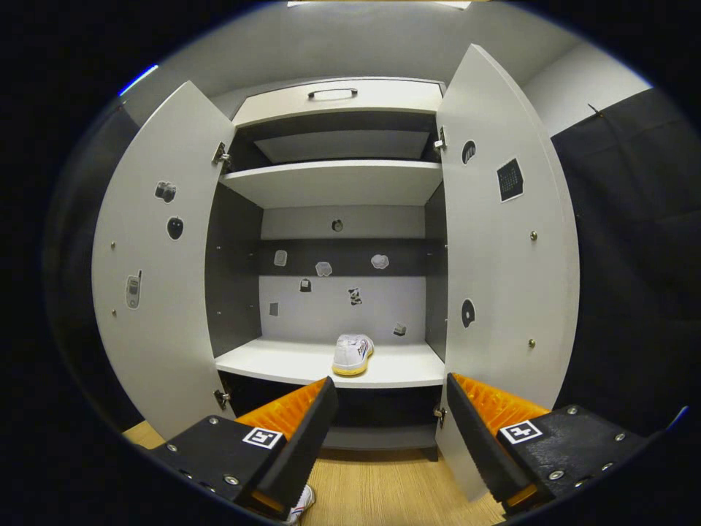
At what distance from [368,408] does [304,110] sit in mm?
844

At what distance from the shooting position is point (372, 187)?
1.717 ft

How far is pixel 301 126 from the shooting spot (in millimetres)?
474

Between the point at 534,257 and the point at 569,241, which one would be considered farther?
the point at 534,257

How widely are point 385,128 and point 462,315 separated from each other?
50.4 cm

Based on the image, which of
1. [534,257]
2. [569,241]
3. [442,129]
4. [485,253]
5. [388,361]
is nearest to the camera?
[569,241]

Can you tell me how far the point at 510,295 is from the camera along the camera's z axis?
0.175m

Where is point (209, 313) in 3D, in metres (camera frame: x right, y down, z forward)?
(-0.301, 0.113, 0.413)

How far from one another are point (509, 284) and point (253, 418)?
229mm

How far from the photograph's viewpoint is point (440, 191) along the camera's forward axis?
46.4 cm

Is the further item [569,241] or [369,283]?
[369,283]

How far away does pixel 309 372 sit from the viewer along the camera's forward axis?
1.311 ft

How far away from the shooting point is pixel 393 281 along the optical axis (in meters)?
0.632

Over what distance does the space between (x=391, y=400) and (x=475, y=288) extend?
1.652ft

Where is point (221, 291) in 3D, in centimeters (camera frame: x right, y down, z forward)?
(-29.7, 7.0, 47.0)

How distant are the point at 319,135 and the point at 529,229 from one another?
0.559 meters

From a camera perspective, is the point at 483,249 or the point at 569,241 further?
the point at 483,249

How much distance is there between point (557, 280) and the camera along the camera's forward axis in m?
0.113

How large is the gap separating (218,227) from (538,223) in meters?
0.546

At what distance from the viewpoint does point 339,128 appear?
1.593 feet

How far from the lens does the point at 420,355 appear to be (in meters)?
0.478

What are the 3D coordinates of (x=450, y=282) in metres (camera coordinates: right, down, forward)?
(0.154, 0.034, 0.338)

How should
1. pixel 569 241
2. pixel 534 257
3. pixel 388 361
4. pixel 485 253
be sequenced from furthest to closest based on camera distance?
pixel 388 361
pixel 485 253
pixel 534 257
pixel 569 241
